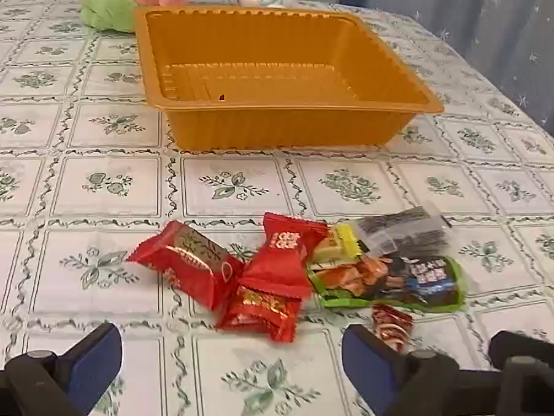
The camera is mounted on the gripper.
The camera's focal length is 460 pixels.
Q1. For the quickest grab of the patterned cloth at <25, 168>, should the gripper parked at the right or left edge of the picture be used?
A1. left

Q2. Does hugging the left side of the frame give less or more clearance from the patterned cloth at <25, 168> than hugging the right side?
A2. less

